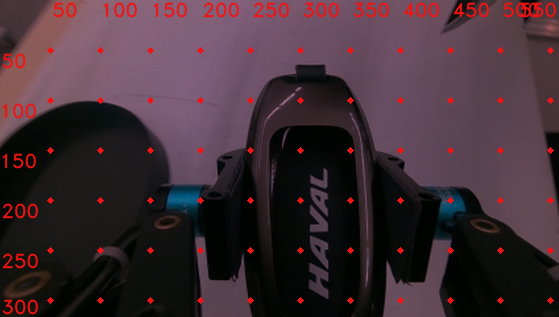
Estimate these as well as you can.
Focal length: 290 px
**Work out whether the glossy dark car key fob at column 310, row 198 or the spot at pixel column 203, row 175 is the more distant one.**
spot at pixel column 203, row 175

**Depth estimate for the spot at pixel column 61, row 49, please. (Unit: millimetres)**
333

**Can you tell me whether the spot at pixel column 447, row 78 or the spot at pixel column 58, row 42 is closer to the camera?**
spot at pixel column 447, row 78

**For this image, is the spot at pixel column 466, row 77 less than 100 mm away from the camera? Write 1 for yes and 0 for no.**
0

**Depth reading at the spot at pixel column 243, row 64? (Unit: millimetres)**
295

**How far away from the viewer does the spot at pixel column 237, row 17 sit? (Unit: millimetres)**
324

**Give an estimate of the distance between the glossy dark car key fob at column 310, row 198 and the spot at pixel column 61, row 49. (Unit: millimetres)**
392

